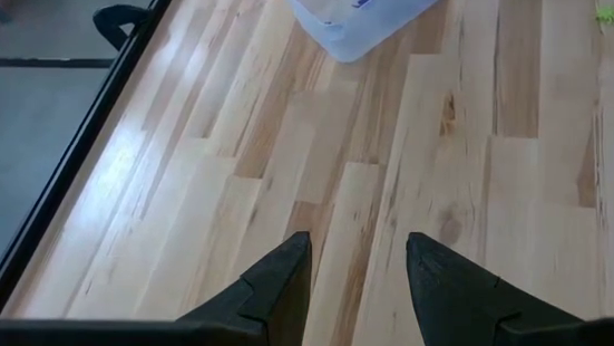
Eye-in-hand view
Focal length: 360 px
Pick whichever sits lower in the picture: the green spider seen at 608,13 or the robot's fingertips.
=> The robot's fingertips
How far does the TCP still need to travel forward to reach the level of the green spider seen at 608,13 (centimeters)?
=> Approx. 31.1 cm
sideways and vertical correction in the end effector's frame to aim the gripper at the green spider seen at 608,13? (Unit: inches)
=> Right 10.9 in, up 3.9 in
